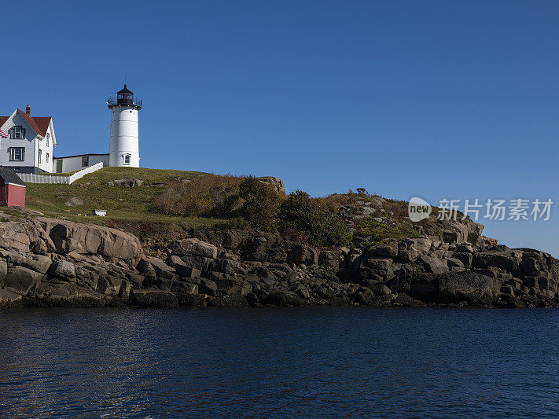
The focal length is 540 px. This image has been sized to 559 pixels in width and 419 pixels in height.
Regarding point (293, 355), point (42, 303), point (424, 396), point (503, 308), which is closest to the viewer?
point (424, 396)

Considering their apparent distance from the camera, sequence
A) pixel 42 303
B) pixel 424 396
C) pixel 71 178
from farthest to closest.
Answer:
pixel 71 178, pixel 42 303, pixel 424 396

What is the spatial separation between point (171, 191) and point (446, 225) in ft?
114

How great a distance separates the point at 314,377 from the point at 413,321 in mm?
17665

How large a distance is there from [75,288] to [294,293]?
58.6ft

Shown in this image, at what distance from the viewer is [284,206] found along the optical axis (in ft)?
198

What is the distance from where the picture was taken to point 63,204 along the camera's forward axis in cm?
6295

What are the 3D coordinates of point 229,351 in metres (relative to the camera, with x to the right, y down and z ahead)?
(-2.54, 7.26, 27.86)

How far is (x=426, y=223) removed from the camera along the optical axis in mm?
68337

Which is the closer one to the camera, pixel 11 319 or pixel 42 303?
pixel 11 319

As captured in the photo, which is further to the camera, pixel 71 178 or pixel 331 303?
pixel 71 178

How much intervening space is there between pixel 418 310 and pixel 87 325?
26.8m

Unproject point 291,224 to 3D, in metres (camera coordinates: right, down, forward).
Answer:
(1.25, 1.59, 57.98)

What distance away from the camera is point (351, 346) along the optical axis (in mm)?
30090

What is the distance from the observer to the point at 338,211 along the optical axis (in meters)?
66.3

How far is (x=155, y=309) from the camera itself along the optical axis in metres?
41.6

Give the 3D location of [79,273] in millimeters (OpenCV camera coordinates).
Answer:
(-15565, 5029, 42120)

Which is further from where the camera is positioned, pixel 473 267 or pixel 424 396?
pixel 473 267

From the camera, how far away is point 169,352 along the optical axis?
27031mm

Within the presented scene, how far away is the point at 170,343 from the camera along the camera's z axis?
29.0 metres

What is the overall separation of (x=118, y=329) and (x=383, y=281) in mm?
26432

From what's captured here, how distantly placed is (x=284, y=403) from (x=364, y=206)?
52847 millimetres

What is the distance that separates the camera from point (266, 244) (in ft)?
172
